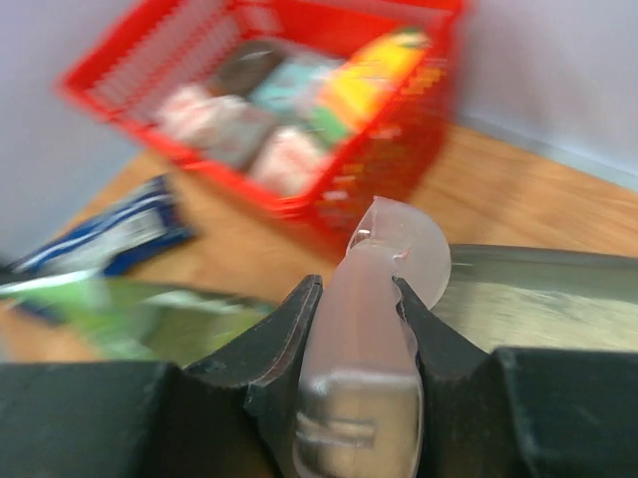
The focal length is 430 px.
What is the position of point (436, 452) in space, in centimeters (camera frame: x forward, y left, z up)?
(6.2, -1.8, -3.2)

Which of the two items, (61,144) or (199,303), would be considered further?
(61,144)

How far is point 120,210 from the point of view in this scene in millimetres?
723

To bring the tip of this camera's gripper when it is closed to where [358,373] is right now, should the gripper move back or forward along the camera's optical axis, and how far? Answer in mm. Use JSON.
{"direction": "back", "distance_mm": 70}

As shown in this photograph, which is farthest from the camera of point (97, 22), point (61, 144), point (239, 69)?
point (61, 144)

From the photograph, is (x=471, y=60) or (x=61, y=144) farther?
(x=61, y=144)

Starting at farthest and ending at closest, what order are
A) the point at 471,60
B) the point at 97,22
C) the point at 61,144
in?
the point at 61,144, the point at 97,22, the point at 471,60

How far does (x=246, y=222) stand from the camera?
0.687m

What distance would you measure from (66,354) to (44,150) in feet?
1.197

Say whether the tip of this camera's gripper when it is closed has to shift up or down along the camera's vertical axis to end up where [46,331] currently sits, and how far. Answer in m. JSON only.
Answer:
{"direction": "down", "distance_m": 0.130}

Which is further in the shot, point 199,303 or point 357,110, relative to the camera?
point 357,110

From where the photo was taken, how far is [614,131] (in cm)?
49.7

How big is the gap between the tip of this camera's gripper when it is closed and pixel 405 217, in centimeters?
5.3

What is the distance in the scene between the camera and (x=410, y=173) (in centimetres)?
56.1

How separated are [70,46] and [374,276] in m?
0.815

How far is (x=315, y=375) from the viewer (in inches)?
3.28

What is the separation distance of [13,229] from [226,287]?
46.8 cm

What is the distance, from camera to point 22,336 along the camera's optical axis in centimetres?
72.4

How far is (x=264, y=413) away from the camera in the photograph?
6.2 cm

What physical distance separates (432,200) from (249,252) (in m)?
0.281

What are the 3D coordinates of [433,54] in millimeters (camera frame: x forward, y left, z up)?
(414, -114, 184)

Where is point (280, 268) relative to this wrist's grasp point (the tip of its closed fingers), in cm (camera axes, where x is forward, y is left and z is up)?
(47.6, 6.0, -2.5)

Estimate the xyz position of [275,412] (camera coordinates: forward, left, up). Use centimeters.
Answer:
(6.9, 0.7, -2.8)

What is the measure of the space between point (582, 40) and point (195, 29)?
547 millimetres

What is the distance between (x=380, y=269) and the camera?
0.470 ft

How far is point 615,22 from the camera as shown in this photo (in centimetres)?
39.7

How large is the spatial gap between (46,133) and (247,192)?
59.1 centimetres
